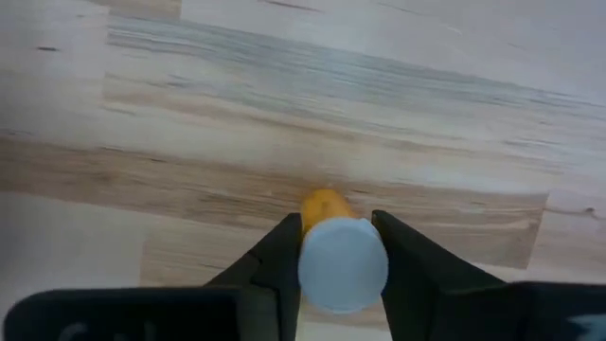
Query: need distance point (297, 29) to point (137, 128)
Answer in centimetres. A rough figure will do.
Result: As the crow flies, point (297, 29) to point (137, 128) is 8 centimeters.
Query: What's the range from the camera to point (338, 48)? Answer in centimetres. A rough figure will do.
Result: Point (338, 48) is at a depth of 13 centimeters.
Query: Quick one: depth of point (137, 128)? Answer in centimetres. A rough figure will do.
Result: Along the camera's viewing axis, point (137, 128) is 13 centimeters out.
Query: What depth would a depth sensor at the camera report for point (297, 29)? Answer in centimetres. A rough figure will do.
Result: The camera is separated from point (297, 29) by 13 centimeters.
Query: Could you check which is nearer to the camera, point (543, 263) or point (99, 98)?
Result: Out of point (543, 263) and point (99, 98), closest to the camera is point (99, 98).
